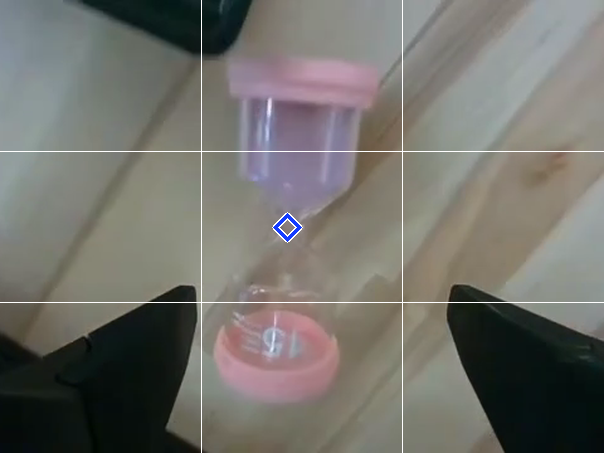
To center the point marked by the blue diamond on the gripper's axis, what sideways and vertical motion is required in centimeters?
Along its own axes, the gripper should go toward the point marked by the blue diamond by 1 cm left and 0 cm up.
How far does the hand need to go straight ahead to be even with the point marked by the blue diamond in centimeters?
The axial distance from the jaws to the point marked by the blue diamond is 5 cm.
